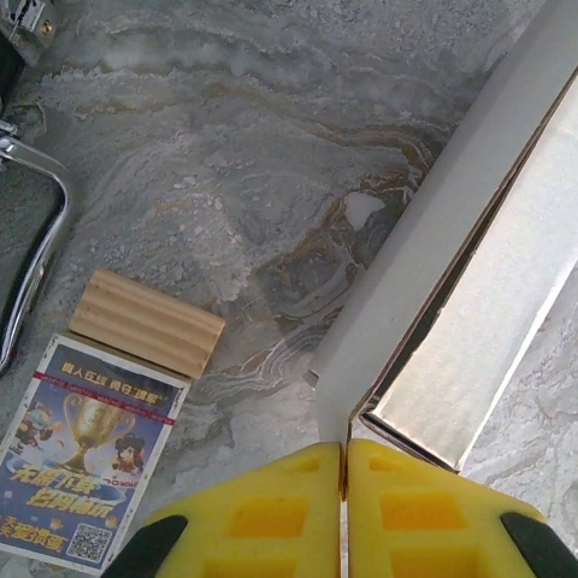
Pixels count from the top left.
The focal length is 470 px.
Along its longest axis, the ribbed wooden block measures 59 mm.
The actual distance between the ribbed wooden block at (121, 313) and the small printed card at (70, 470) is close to 68 mm.
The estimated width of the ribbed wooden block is 29 mm.
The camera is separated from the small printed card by 194 mm.
